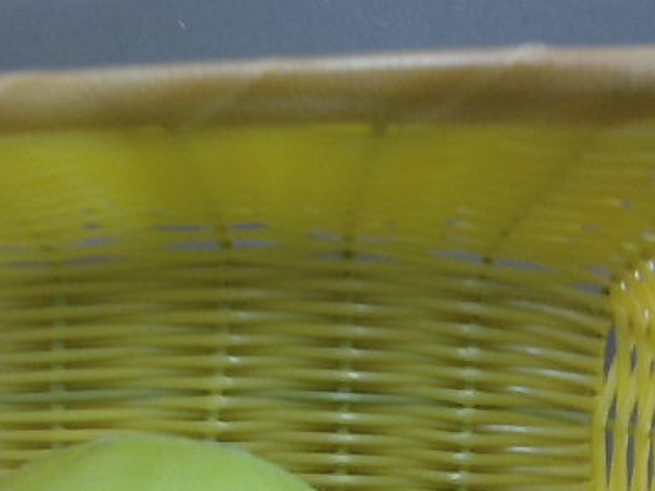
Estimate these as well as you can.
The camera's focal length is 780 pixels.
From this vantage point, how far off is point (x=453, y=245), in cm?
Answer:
Point (x=453, y=245) sits about 18.9 cm away.
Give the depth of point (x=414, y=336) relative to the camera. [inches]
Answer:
Roughly 7.6 in from the viewpoint.
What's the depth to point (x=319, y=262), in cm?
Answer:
Its depth is about 19.4 cm.
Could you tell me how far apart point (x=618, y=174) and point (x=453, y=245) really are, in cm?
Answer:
Close to 4.4 cm.
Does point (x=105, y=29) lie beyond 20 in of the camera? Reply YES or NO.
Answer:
NO
